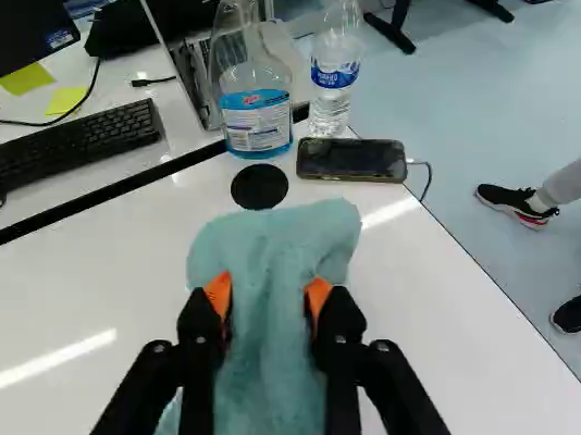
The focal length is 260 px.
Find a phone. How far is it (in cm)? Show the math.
Location: (328, 159)
Opposite edges: (297, 158), (405, 161)
Size in pixels = sqrt((405 - 297)**2 + (161 - 158)**2) = 108 px
Real size ~ 16.1 cm
Depth = focal length * real size / size in pixels = 260 * 16.1 / 108 = 38.8 cm
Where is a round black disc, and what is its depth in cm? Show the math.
Location: (260, 186)
Opposite edges: (231, 186), (287, 186)
Size in pixels = 287 - 231 = 56 px
Real size ~ 8.9 cm
Depth = focal length * real size / size in pixels = 260 * 8.9 / 56 = 41.3 cm
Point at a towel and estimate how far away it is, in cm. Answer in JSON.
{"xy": [316, 248], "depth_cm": 14.3}
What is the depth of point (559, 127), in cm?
135.5
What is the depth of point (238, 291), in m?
0.138
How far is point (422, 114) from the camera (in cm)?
148.0
